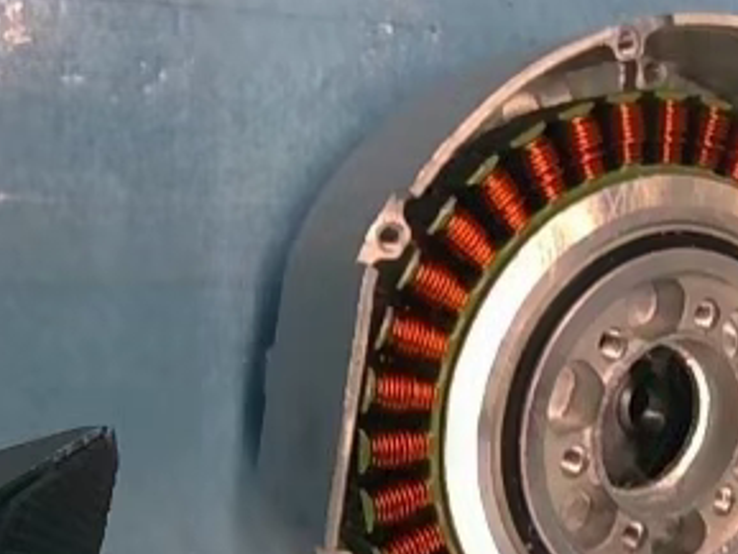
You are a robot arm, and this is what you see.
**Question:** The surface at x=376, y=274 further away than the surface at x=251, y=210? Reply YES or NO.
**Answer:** NO

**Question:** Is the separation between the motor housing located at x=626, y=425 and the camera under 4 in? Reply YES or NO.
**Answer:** NO

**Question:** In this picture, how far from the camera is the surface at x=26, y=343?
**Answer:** roughly 5.0 in

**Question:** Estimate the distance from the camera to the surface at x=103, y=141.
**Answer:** roughly 5.1 in

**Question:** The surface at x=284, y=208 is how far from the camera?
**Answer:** roughly 5.6 in

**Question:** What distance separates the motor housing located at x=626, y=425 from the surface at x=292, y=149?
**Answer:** roughly 2.4 in

